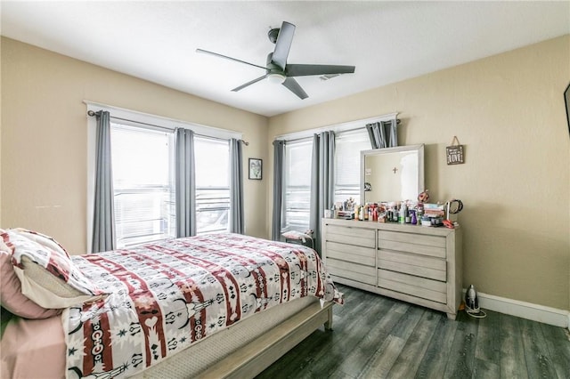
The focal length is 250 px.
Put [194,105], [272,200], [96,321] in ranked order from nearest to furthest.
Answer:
[96,321], [194,105], [272,200]

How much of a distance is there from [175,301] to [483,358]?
223 cm

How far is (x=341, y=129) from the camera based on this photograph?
377 centimetres

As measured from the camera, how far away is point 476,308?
8.48 feet

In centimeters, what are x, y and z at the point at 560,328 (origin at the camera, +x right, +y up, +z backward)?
(247, -125, -222)

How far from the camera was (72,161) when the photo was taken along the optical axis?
2.65 meters

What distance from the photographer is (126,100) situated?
3.04m

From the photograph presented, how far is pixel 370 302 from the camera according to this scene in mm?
2793

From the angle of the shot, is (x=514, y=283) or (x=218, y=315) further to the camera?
(x=514, y=283)

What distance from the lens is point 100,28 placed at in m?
2.16

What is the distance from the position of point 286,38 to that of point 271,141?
2.92 m

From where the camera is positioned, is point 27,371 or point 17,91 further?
point 17,91

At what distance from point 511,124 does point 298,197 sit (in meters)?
2.85

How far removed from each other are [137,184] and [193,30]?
196cm

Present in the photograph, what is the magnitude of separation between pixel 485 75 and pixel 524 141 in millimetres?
801

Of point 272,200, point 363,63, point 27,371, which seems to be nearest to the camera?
point 27,371

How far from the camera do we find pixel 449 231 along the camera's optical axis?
2420 millimetres

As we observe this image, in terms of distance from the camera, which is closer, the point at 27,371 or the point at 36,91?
the point at 27,371

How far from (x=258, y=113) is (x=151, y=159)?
6.83ft

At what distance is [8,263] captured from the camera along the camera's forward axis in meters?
1.02

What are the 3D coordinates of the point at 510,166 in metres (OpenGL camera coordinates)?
(2.28, 0.23, -2.51)

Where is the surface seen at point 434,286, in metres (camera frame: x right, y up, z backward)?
(1.51, -0.99, -2.52)

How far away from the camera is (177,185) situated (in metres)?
3.42
